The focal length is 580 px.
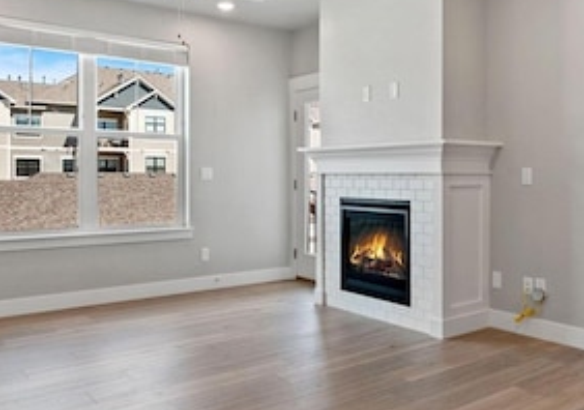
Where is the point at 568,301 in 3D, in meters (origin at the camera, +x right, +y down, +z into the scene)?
(1.87, 0.65, 3.82)

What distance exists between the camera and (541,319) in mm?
3980

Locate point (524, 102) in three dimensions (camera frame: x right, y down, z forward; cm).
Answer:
(168, -73, 408)

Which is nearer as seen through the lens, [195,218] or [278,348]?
[278,348]

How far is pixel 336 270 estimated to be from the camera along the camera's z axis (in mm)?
5076

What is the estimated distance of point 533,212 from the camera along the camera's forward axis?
405 cm

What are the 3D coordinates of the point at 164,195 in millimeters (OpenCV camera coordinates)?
(-1227, -91, 5833)

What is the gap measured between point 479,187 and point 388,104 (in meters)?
0.95

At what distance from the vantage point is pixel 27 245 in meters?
5.03

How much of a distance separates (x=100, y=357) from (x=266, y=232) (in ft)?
9.40

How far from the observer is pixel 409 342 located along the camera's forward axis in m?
3.96

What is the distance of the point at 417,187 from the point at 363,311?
3.82 feet

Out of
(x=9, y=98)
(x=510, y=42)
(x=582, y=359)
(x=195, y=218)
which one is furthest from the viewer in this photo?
(x=195, y=218)

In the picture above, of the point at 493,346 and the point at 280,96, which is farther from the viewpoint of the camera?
the point at 280,96

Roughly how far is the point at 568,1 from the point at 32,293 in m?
4.72

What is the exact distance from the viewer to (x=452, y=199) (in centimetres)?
416

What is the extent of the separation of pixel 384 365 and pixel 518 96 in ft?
7.06

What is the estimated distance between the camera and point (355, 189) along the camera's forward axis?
194 inches

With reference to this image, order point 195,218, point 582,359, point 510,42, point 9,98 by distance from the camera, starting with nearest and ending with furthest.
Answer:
1. point 582,359
2. point 510,42
3. point 9,98
4. point 195,218

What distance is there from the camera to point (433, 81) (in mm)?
4142

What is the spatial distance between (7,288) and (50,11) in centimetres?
236

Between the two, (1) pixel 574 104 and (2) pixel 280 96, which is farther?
(2) pixel 280 96

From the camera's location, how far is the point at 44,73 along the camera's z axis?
17.1ft
